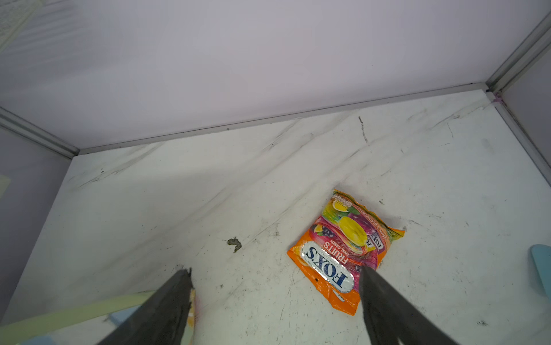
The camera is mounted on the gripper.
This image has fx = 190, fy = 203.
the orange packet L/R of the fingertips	right
